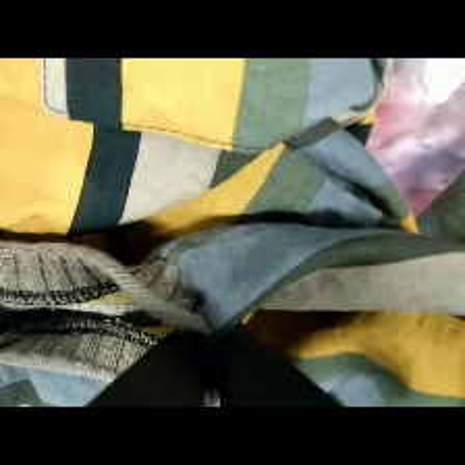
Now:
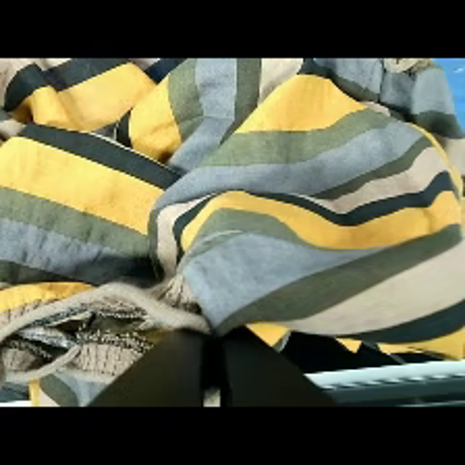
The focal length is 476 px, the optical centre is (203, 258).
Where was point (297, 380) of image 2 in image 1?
on the gripper
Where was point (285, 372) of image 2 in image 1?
on the gripper
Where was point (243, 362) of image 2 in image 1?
on the gripper
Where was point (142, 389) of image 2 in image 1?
on the gripper
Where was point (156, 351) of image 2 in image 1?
on the gripper
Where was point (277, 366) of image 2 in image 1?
on the gripper
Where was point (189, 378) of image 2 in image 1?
on the gripper
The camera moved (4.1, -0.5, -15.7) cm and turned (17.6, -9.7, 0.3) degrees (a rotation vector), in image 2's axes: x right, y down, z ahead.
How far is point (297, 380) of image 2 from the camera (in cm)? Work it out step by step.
Match in image 1: it moves with the camera, so can't triangulate
Depth by eye ≈ 10.4 cm
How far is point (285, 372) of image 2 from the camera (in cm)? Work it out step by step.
Match in image 1: it moves with the camera, so can't triangulate
Depth by eye ≈ 10.9 cm
